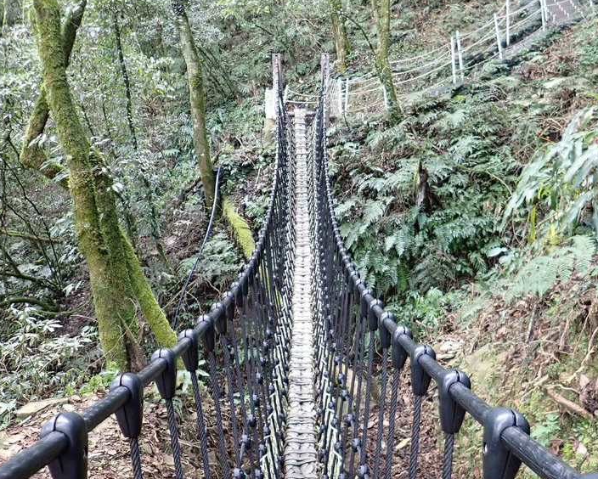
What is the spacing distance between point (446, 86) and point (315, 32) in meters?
7.13

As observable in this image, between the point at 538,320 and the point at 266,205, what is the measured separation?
422 centimetres

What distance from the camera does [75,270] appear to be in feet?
19.3

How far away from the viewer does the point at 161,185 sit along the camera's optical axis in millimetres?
6748

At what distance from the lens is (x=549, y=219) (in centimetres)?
308

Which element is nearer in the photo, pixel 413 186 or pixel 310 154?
pixel 413 186

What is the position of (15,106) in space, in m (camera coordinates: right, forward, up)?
(-2.59, 4.36, 1.22)

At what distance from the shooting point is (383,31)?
5995 millimetres

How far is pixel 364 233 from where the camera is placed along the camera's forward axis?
4929 mm

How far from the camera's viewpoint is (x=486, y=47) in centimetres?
801

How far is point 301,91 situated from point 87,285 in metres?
7.96

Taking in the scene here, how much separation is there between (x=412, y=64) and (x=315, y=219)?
259 inches

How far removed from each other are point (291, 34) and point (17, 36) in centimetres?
833

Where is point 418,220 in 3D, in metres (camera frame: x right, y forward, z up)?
(1.24, 4.88, 0.20)

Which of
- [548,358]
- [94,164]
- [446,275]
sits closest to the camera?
[548,358]

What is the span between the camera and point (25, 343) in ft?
10.9

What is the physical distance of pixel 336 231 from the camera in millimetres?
2636

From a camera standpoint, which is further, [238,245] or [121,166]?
[238,245]

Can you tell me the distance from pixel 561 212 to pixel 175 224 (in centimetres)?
481

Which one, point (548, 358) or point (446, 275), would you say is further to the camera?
point (446, 275)

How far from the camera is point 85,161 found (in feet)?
10.1

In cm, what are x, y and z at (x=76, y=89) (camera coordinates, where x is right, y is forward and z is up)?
(-229, 488, 154)

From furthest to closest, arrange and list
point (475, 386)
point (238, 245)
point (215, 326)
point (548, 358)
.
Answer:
point (238, 245)
point (475, 386)
point (548, 358)
point (215, 326)
